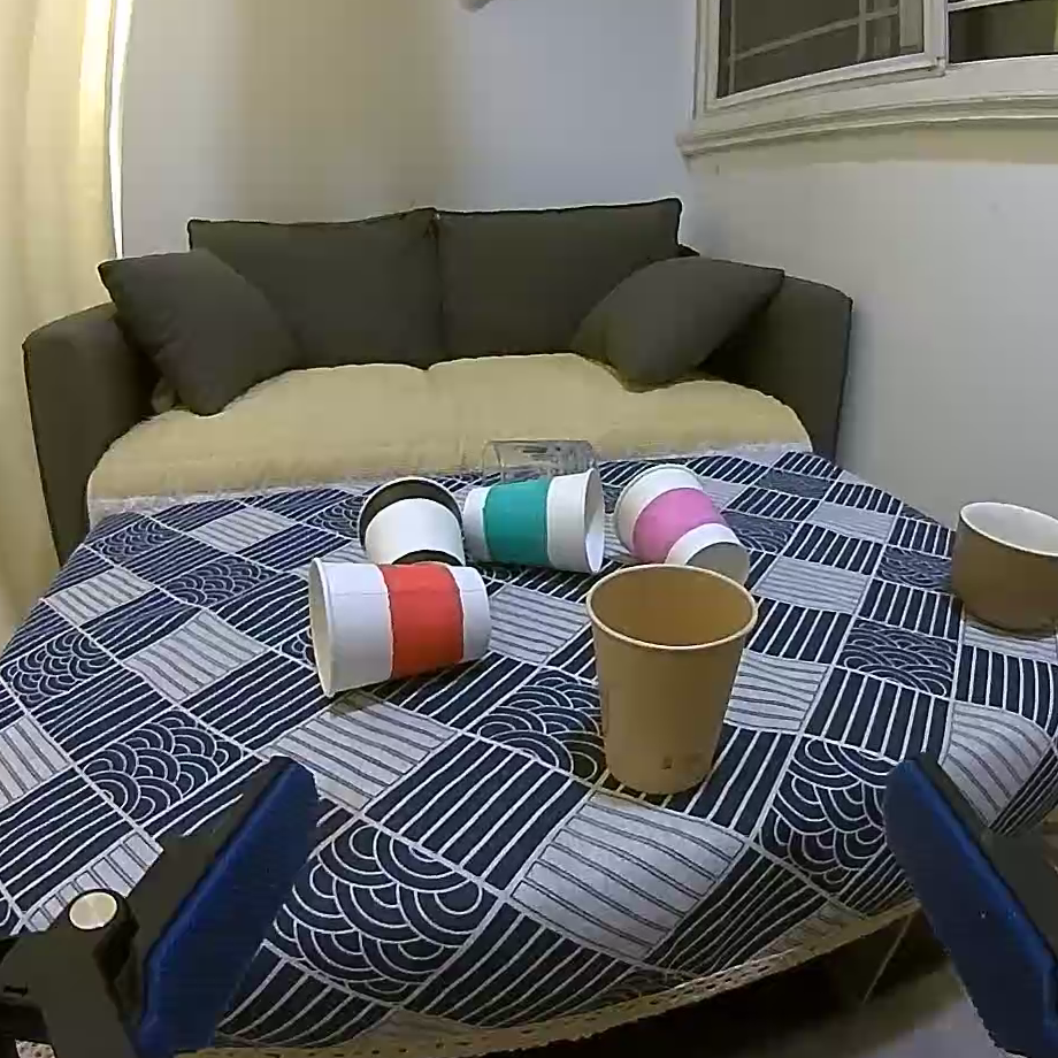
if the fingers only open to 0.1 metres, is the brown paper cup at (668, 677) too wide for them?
No.

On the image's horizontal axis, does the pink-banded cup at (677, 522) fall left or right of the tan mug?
Left.

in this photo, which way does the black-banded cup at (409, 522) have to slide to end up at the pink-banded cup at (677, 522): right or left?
Right.

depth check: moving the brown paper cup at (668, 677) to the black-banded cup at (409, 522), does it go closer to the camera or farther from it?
Farther.

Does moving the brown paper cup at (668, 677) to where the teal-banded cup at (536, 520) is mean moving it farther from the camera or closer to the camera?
Farther.

